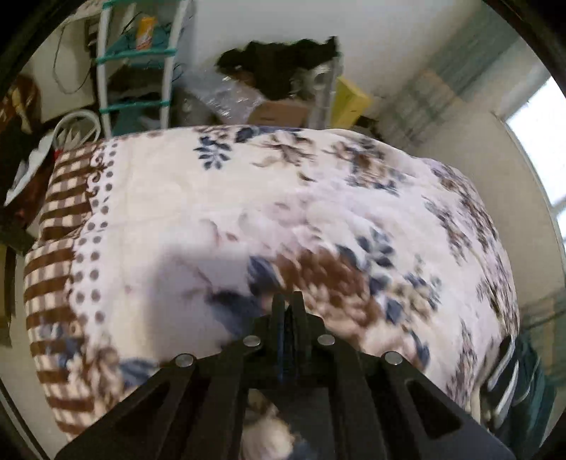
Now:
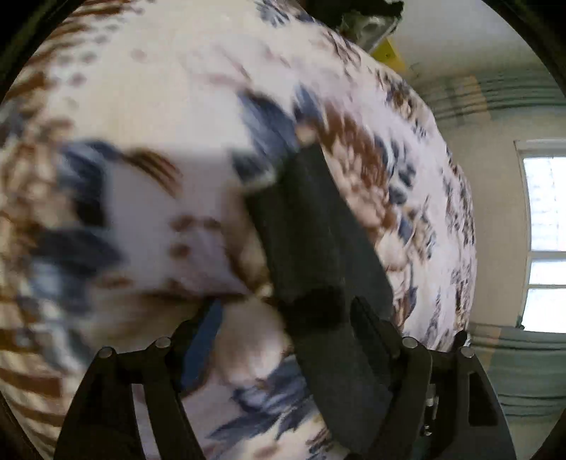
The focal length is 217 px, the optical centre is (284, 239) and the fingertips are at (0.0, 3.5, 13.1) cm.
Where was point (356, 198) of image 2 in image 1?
[330, 321]
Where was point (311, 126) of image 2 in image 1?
[269, 292]
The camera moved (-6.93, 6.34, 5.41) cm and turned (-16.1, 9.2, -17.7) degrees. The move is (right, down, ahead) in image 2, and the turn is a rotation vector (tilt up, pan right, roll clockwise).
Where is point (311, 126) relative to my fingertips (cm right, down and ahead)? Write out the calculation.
In image 1: (269, 292)
Lens distortion: too large to triangulate
Depth ≈ 14.0 cm
Right of the camera ≈ 1.9 cm
Down from the camera ≈ -8.2 cm
From the fingertips = (right, down, depth) − fingertips = (1.9, -8.2, 14.0) − (0.0, 3.5, 13.1) = (1.9, -11.7, 0.9) cm
Is that point where the fingertips would close? no
